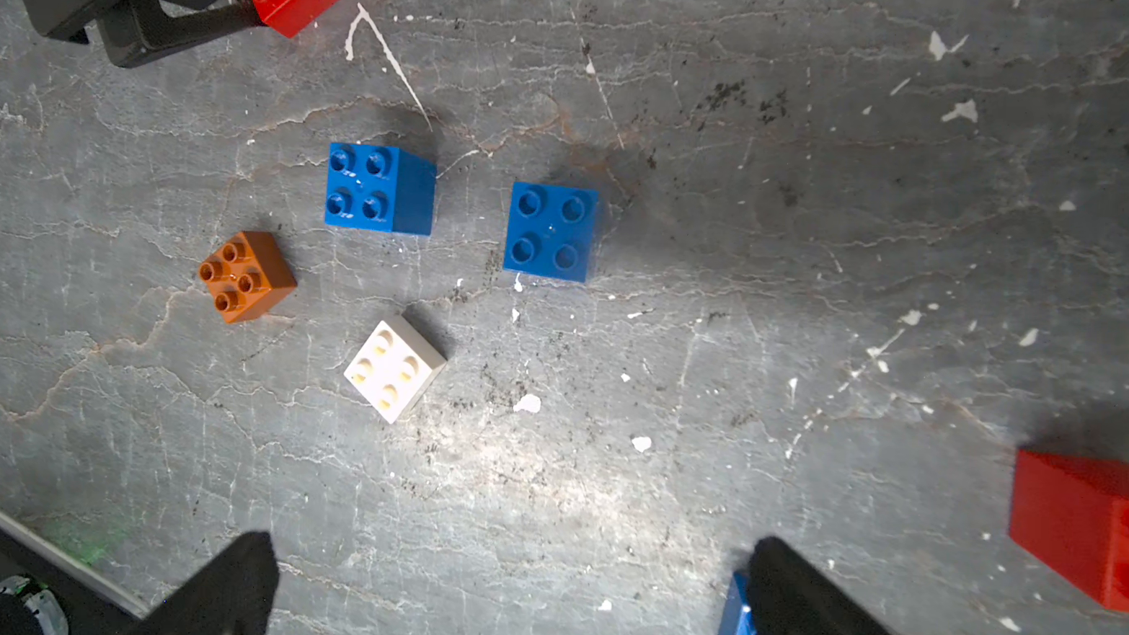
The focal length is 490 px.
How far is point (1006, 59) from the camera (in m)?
0.175
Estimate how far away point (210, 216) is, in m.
0.255
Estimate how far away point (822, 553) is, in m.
0.195
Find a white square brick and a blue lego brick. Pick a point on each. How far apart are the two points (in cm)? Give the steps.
White square brick: pixel (396, 362), depth ≈ 21.6 cm
Blue lego brick: pixel (381, 182), depth ≈ 19.3 cm
Difference across the image ≈ 7.0 cm
Depth difference = 21.6 - 19.3 = 2.3 cm
Straight-line distance = √(difference across the image² + depth difference²) = √(7.0² + 2.3²) = 7.4 cm
